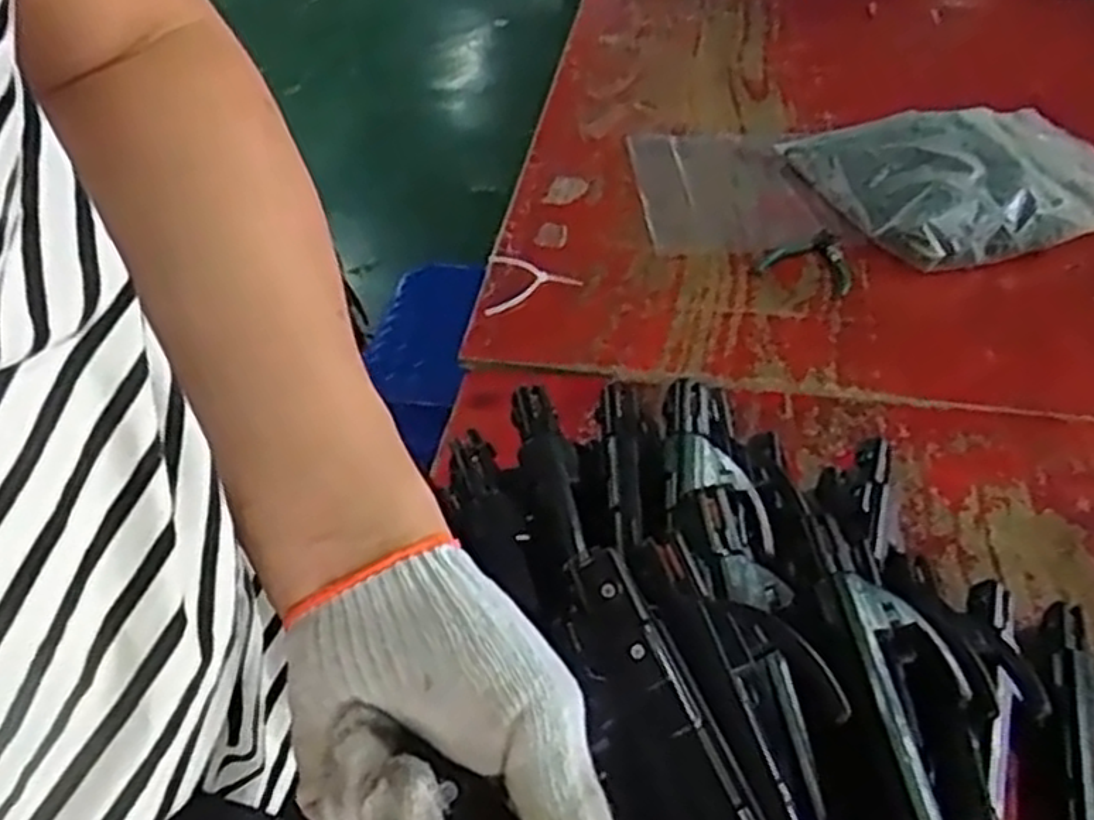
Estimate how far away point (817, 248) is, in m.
1.005
